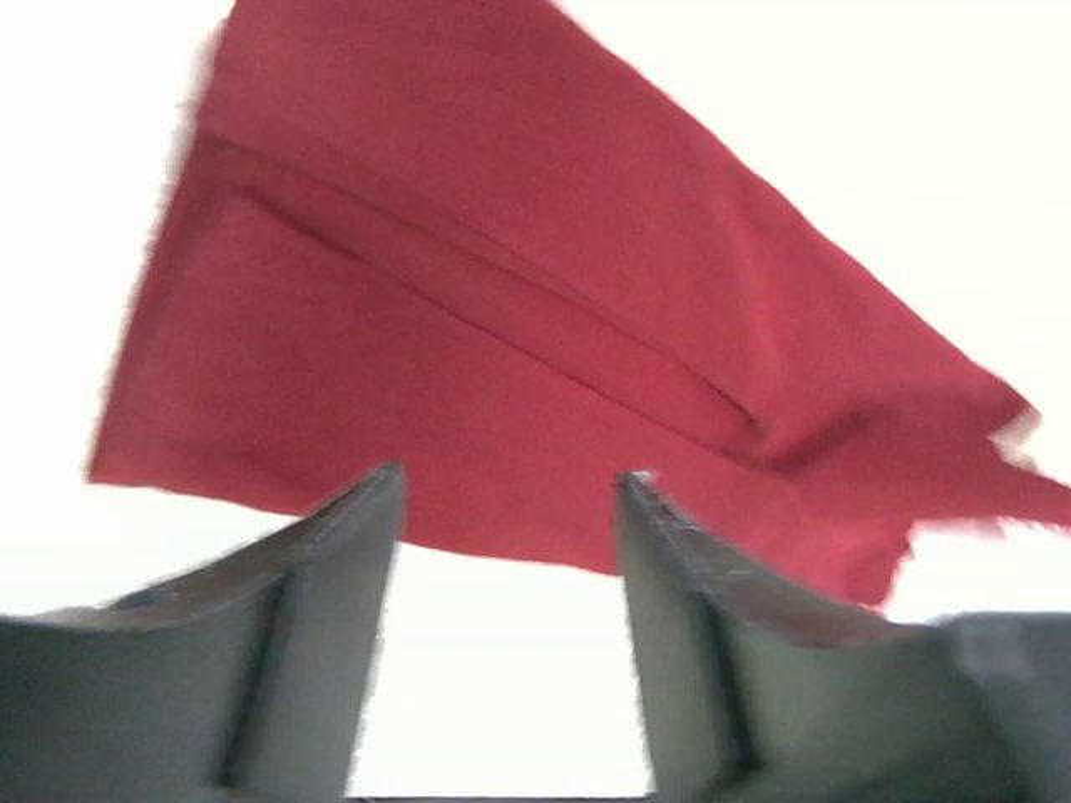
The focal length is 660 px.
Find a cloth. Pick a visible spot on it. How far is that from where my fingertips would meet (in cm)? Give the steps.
Where the fingertips would meet: at (507, 483), depth ≈ 14.9 cm
Cloth: at (456, 251), depth ≈ 28.8 cm
Forward = object depth − fingertip depth = 28.8 − 14.9 = 13.9 cm
Right of the fingertips ≈ -2.8 cm
Down from the fingertips ≈ -8.5 cm
Distance = √(forward² + right² + down²) = √(13.9² + (-2.8)² + (-8.5)²) = 16.5 cm
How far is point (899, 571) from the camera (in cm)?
61.2
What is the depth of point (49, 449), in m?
0.25
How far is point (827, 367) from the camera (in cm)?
42.8
